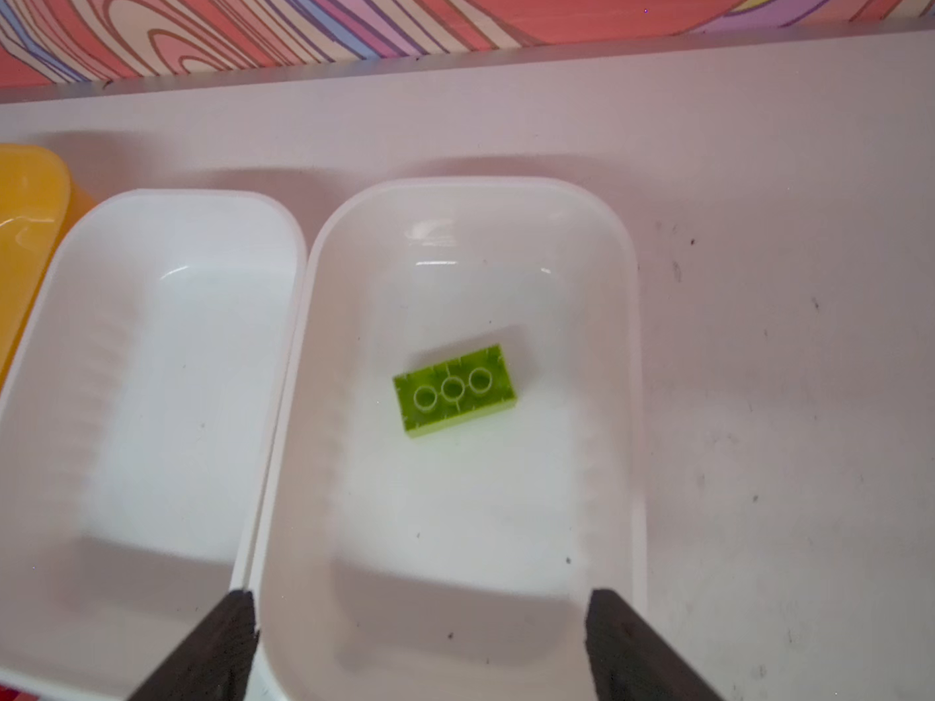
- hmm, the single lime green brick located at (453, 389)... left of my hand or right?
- Right.
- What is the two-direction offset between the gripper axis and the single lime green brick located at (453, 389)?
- Right: 2.3 centimeters, then down: 4.0 centimeters.
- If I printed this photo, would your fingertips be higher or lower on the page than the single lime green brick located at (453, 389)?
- Lower.
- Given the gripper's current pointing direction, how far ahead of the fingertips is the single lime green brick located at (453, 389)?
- 15.4 centimeters.
